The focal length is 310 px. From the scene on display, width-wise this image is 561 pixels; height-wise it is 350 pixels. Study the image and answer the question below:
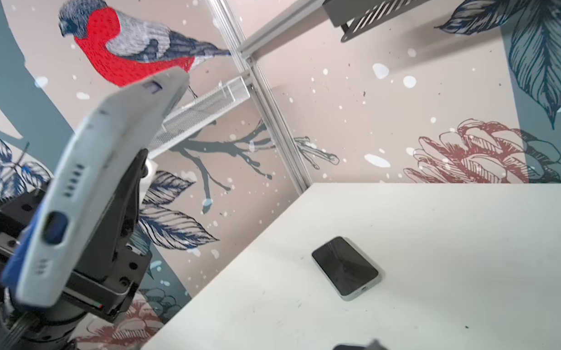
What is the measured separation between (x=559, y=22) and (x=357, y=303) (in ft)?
1.48

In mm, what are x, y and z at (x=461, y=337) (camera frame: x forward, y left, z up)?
(375, -211, -180)

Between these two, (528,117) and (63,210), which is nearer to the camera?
(63,210)

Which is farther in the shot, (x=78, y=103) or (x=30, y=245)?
(x=78, y=103)

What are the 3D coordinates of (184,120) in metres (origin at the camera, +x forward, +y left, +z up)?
(0.719, 0.231, 0.119)

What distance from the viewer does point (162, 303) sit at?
73.3 centimetres

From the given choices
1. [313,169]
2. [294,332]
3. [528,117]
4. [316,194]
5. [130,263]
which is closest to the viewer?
[130,263]

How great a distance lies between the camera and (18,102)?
1.887 feet

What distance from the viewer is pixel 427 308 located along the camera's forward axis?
42.6cm

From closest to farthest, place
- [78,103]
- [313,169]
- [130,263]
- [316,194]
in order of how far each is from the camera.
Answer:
[130,263], [78,103], [316,194], [313,169]

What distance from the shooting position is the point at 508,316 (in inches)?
14.70

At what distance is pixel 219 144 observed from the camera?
0.84 meters

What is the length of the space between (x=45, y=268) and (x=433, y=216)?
0.60 m

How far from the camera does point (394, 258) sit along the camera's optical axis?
1.745ft

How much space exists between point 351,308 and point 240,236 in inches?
17.69

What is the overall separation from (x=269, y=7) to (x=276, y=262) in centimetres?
55.6

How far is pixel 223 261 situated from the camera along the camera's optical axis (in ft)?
2.74

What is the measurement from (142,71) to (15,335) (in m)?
0.64

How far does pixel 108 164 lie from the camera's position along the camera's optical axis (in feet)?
0.27

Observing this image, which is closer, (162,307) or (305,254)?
(305,254)

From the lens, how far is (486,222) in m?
0.51

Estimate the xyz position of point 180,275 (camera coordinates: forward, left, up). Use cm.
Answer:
(76.1, 26.0, -24.2)

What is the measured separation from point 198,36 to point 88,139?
81.0 centimetres
